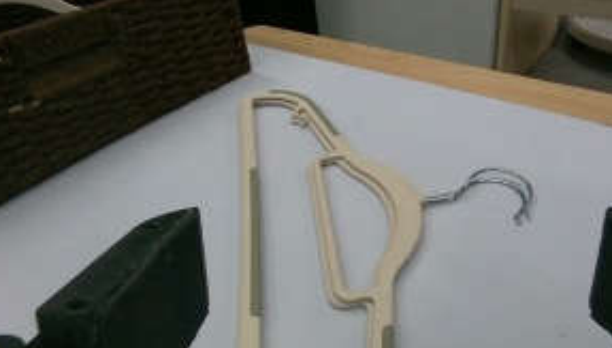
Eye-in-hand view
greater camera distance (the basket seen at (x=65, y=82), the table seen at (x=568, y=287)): basket
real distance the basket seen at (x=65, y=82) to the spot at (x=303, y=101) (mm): 210
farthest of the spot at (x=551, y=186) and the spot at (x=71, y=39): spot at (x=71, y=39)
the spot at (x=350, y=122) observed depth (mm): 442
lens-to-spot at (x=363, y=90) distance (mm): 491
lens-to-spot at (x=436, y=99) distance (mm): 451
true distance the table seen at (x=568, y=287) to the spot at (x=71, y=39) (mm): 430
